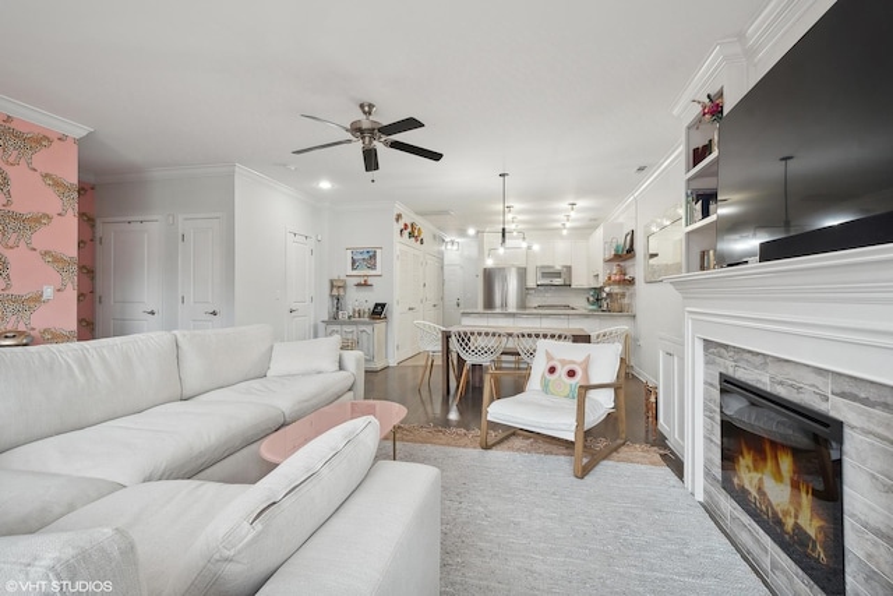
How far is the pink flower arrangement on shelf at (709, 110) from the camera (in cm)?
255.1
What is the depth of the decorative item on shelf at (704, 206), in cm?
280.1
